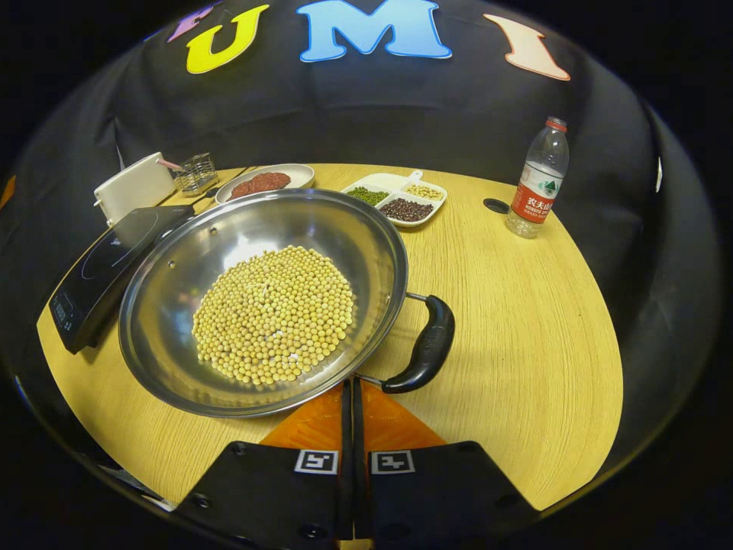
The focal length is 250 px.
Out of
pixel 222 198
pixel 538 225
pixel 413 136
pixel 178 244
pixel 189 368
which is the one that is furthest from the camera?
pixel 413 136

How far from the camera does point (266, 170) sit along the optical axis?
0.495 meters

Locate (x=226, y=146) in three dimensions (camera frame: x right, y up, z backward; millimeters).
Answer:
(-426, 460, -574)

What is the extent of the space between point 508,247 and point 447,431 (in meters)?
0.284

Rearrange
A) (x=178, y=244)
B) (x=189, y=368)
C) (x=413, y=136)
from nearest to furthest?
(x=189, y=368) < (x=178, y=244) < (x=413, y=136)

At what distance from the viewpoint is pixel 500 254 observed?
11.78 inches

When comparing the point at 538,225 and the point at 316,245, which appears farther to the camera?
the point at 538,225

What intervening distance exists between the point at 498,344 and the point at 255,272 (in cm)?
26.1

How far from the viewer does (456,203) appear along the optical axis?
40.5 cm

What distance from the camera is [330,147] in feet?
1.805

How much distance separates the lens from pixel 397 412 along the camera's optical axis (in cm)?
10.0

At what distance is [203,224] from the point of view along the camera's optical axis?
0.236 metres

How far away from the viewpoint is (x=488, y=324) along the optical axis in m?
0.219

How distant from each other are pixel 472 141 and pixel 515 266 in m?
0.385

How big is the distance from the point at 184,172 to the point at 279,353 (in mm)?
587

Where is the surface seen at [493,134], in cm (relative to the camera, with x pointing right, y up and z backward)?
(29.7, 36.8, -42.1)

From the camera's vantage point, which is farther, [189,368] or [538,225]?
[538,225]

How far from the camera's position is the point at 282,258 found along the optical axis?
25.7 centimetres

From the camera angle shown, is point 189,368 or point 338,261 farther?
point 338,261

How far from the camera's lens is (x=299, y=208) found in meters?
0.257

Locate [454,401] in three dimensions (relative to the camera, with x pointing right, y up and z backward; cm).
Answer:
(7.2, -11.3, -16.3)

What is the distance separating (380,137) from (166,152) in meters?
0.778

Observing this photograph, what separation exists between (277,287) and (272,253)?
0.184 ft
